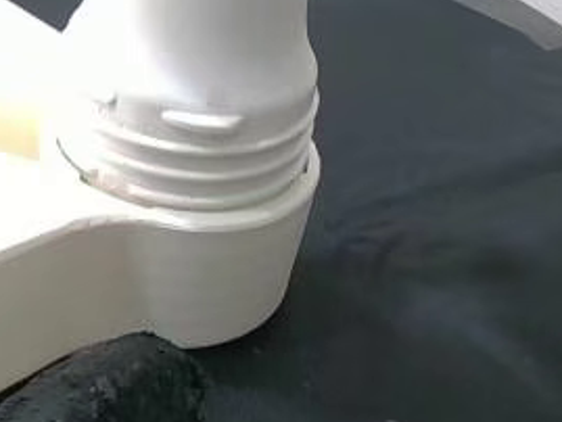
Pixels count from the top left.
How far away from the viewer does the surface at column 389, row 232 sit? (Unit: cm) about 25.2 cm
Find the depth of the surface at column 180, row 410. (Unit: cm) about 9.6 cm
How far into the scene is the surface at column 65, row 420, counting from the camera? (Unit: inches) about 2.9 in
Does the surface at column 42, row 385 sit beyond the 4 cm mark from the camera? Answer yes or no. yes
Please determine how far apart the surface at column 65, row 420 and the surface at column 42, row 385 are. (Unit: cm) about 1.1 cm
